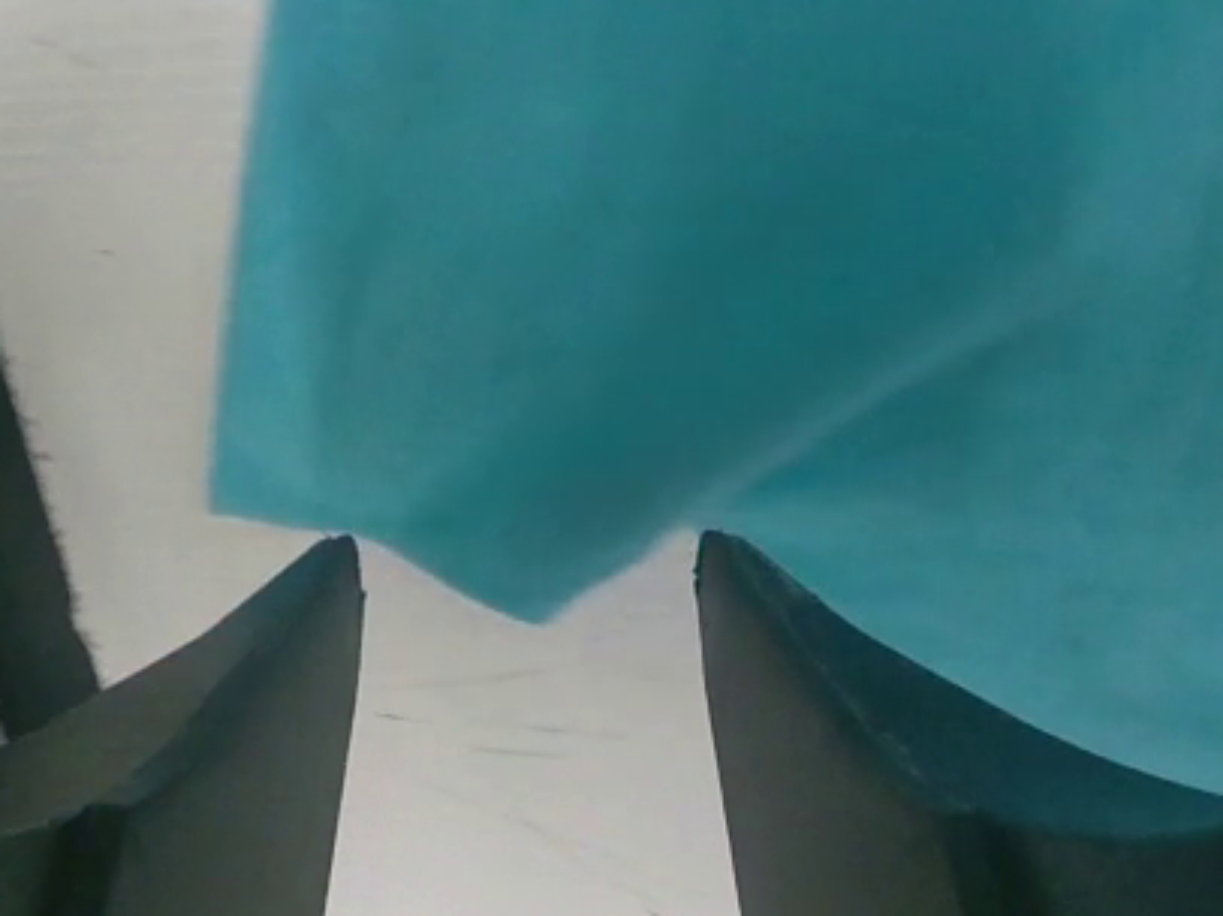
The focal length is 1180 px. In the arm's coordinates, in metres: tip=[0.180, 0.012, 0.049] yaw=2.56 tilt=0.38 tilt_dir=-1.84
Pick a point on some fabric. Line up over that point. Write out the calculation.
Fabric: pixel (902, 140)
Going straight down, the gripper lands at: (556, 421)
Gap right in the image ≈ 0.046 m
Gap up in the image ≈ 0.046 m
Image right, in the arm's axes = (cos(yaw), sin(yaw)) = (cos(2.56), sin(2.56)) = (-0.836, 0.549)
Image up, in the arm's axes = (-sin(yaw), cos(yaw)) = (-0.549, -0.836)
Move = gap right · image right + gap up · image up = 0.046 · (-0.836, 0.549) + 0.046 · (-0.549, -0.836) = (-0.064, -0.013) m
New position = tip + move = (0.180, 0.012) + (-0.064, -0.013) = (0.116, -0.001) m
Distance to move = √((-0.064)² + (-0.013)²) = 0.065 m
Lined up before the move (within 0.02 m)? 0.065 ≥ 0.02, so no
